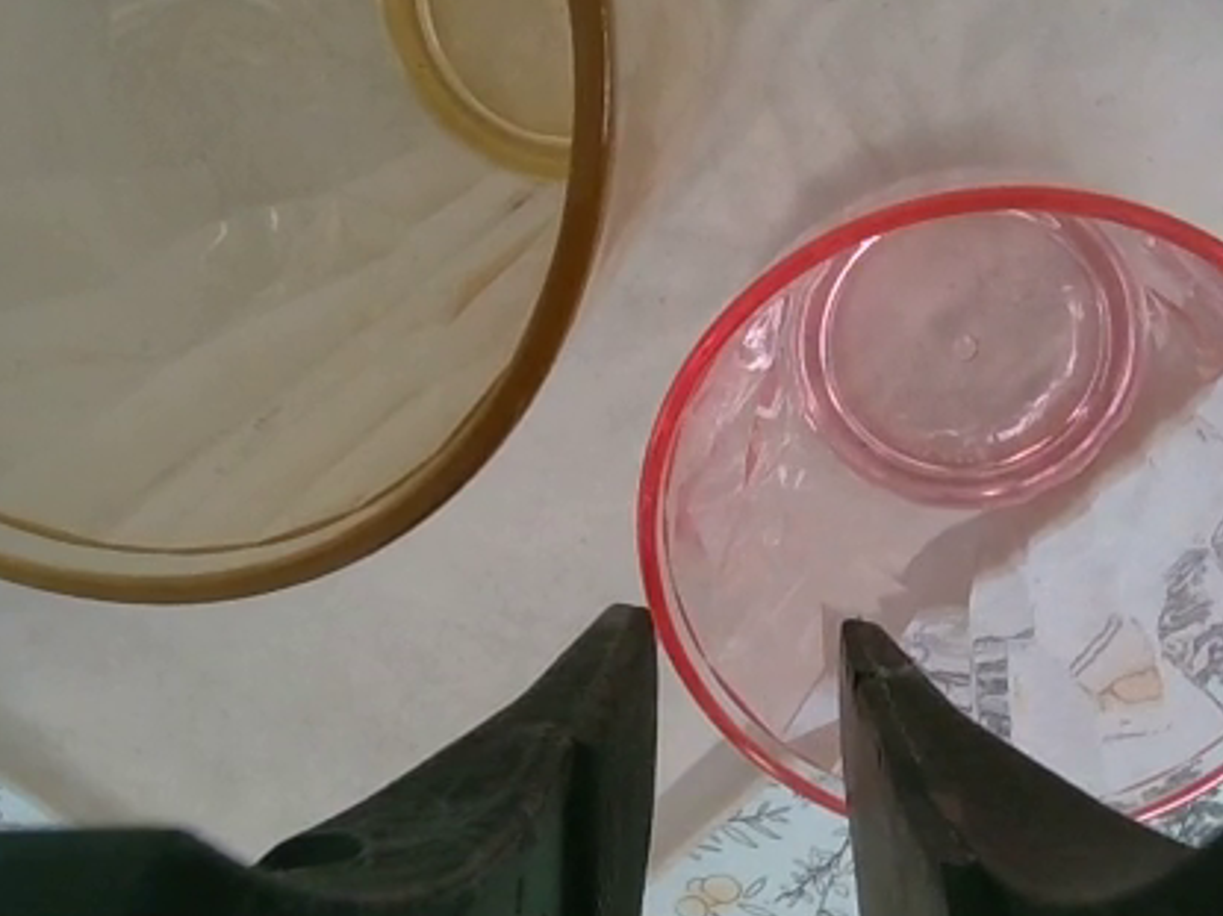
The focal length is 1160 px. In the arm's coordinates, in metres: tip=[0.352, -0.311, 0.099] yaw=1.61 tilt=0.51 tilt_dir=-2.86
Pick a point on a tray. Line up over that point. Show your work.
Tray: pixel (835, 22)
Going straight down, the gripper lands at: (801, 445)
Offset right in the picture ≈ 0.004 m
Offset up in the picture ≈ 0.075 m
Picture right, in the arm's axes = (cos(yaw), sin(yaw)) = (cos(1.61), sin(1.61)) = (-0.039, 0.999)
Picture up, in the arm's axes = (-sin(yaw), cos(yaw)) = (-0.999, -0.039)
Move = offset right × picture right + offset up × picture up = 0.004 × (-0.039, 0.999) + 0.075 × (-0.999, -0.039) = (-0.075, 0.001) m
New position = tip + move = (0.352, -0.311) + (-0.075, 0.001) = (0.277, -0.310) m
Length of the move = √((-0.075)² + 0.001²) = 0.075 m
Lined up already (within 0.02 m)? 0.075 ≥ 0.02, so no
